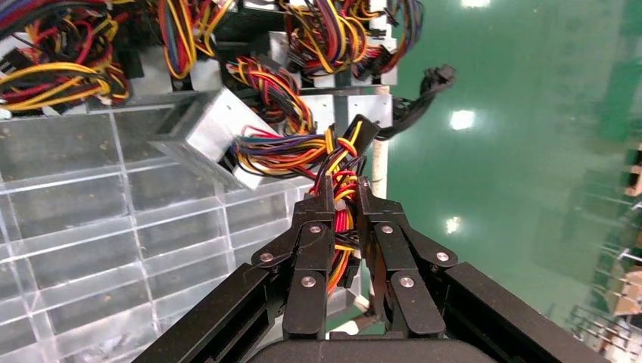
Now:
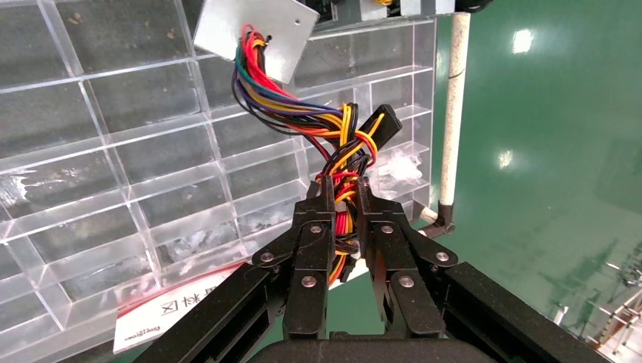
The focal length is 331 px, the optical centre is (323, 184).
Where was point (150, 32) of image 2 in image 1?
[81, 144]
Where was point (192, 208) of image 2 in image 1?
[109, 310]
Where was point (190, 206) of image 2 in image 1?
[107, 308]
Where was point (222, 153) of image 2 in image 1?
[148, 252]
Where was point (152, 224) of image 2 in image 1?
[59, 331]
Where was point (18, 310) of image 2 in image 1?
out of view
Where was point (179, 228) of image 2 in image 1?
[91, 333]
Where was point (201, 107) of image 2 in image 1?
[128, 210]
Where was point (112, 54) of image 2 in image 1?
[37, 164]
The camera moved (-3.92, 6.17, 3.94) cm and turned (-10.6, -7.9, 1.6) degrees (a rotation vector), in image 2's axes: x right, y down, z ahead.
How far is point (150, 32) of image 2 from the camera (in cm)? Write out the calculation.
In image 1: (81, 144)
Lens distortion: small
Corrected for the turn = (81, 144) rotated by (10.6, 7.9, -1.6) degrees = (136, 92)
Shift in y = 92 - 32 = 60 px
Pixels from centre = 92 - 184 = -92 px
Depth = (focal length × move down - pixels from centre × move ahead) / shift = (331 × 6.17 - (-92) × 3.94) / 60 = (2042.27 - (-362.48)) / 60 = 2404.75 / 60 = 40.1 cm
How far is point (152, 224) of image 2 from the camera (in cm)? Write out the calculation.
In image 1: (59, 331)
Lens distortion: small
Corrected for the turn = (59, 331) rotated by (10.6, 7.9, -1.6) degrees = (142, 259)
Shift in y = 259 - 224 = 35 px
Pixels from centre = 259 - 184 = 75 px
Depth = (focal length × move down - pixels from centre × move ahead) / shift = (331 × 6.17 - 75 × 3.94) / 35 = (2042.27 - 295.5) / 35 = 1746.77 / 35 = 49.9 cm
